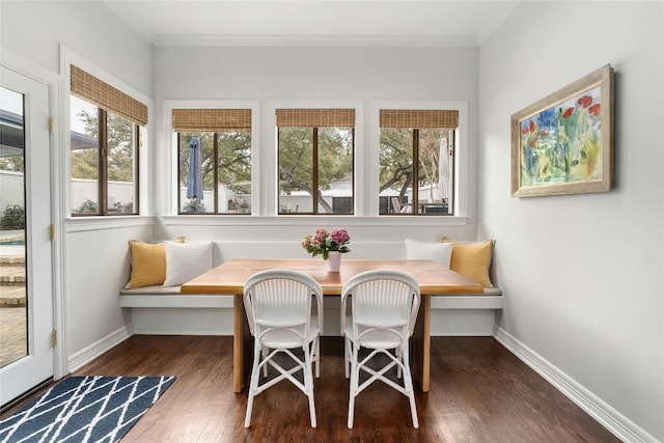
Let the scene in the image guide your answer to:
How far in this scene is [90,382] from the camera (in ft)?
8.27

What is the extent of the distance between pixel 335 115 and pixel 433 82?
1.09m

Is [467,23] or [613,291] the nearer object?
[613,291]

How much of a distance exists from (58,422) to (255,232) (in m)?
2.22

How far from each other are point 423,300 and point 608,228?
1.15 meters

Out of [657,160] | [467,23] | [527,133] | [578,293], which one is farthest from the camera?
[467,23]

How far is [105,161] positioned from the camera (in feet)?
10.7

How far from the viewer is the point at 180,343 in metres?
3.28

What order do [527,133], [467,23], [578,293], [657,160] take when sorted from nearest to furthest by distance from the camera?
1. [657,160]
2. [578,293]
3. [527,133]
4. [467,23]

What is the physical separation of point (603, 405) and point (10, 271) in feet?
11.8

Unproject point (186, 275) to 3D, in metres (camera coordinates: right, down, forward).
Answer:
(-1.41, 0.52, 3.52)

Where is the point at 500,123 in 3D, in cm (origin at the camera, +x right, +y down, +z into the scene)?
(156, -90, 337)

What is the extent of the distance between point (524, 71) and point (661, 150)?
1.50 meters

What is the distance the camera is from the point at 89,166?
3076mm

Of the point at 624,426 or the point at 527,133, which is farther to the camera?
the point at 527,133

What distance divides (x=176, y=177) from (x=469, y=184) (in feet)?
10.4

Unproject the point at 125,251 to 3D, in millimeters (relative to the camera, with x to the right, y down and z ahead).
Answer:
(-1920, 279, 3371)

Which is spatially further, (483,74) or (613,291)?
(483,74)

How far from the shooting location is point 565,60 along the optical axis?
246 cm

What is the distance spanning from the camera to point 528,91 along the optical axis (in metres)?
2.90

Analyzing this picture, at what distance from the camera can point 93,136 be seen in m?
3.13

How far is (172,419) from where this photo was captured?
2.10m

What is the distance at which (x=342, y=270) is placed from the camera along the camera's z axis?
274cm
